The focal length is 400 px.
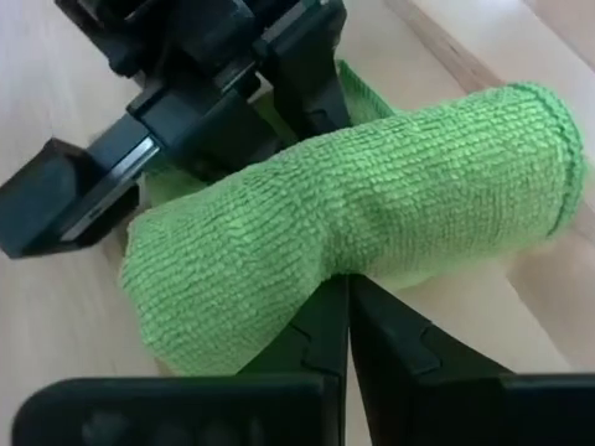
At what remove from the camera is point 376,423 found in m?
0.078

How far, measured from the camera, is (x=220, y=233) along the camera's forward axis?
4.03 inches

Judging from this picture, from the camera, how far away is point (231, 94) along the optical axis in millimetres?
138

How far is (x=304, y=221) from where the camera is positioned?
0.329 ft

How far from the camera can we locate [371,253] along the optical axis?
10.5cm

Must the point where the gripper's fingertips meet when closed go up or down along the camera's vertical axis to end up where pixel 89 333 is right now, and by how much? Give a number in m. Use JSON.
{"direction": "down", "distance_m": 0.026}

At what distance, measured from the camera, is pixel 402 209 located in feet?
0.335

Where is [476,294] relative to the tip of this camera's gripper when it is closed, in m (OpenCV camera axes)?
(0.051, 0.008, 0.040)

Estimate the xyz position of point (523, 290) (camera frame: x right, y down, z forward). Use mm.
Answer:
(84, 25, 146)

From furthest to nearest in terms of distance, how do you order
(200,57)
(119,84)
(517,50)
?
(119,84) > (517,50) > (200,57)

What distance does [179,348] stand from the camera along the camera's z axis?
0.339 ft

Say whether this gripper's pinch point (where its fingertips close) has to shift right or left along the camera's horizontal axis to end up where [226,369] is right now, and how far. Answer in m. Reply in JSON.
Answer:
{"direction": "left", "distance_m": 0.035}

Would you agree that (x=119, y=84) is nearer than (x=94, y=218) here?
No

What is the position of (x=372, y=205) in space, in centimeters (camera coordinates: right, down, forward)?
(1.9, -0.5, 10.1)

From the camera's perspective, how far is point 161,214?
114 mm

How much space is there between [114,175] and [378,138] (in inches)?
3.42

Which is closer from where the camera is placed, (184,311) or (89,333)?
(184,311)

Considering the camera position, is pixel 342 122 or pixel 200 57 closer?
pixel 200 57

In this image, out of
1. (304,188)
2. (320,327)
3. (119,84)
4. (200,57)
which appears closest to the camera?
(320,327)

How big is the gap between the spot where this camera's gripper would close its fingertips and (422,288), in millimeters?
54

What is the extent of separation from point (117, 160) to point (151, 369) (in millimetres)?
80

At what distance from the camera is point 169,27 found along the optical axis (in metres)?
0.128

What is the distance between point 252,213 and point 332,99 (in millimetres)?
76

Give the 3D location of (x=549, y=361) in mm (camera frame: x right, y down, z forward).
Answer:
(89, 49, 136)

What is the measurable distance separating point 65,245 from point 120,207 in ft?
0.072

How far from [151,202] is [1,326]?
0.269 ft
